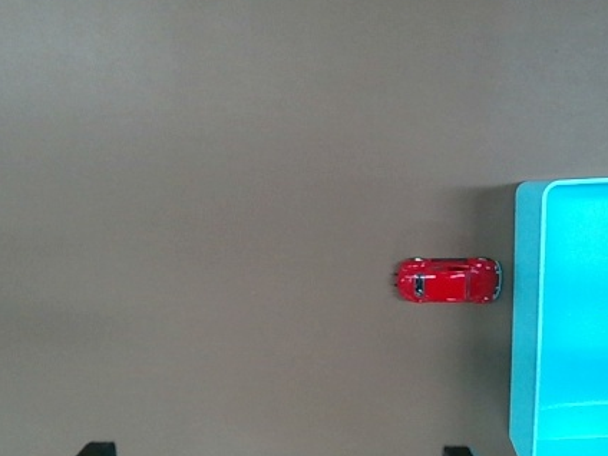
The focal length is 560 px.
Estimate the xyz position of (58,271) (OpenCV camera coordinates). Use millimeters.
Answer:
(-269, 48, 612)

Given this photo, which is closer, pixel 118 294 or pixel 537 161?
pixel 537 161

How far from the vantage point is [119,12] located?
1.845ft

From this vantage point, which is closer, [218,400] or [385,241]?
[385,241]

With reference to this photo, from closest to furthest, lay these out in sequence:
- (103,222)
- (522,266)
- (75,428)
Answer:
(522,266) < (103,222) < (75,428)

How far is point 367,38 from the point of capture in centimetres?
55.6

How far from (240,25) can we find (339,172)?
0.576 feet

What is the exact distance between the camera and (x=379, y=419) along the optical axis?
0.63 meters

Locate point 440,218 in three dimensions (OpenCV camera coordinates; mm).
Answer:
(145, -10, 585)

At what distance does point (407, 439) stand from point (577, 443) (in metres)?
0.19

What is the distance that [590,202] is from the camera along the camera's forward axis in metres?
0.57

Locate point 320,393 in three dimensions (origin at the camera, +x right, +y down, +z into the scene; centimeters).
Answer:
(1.9, 18.9, 62.5)

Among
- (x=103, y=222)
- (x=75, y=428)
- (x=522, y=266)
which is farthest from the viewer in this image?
(x=75, y=428)

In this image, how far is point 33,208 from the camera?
0.60m

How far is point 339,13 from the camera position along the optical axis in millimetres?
553

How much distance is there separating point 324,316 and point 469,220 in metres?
0.19

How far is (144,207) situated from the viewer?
59.6 centimetres

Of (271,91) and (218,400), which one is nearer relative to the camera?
(271,91)

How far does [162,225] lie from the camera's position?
1.963ft

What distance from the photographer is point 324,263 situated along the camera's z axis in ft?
1.96

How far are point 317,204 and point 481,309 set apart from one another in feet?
0.70

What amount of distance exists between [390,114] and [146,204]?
0.27 meters

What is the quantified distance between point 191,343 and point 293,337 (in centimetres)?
11.5
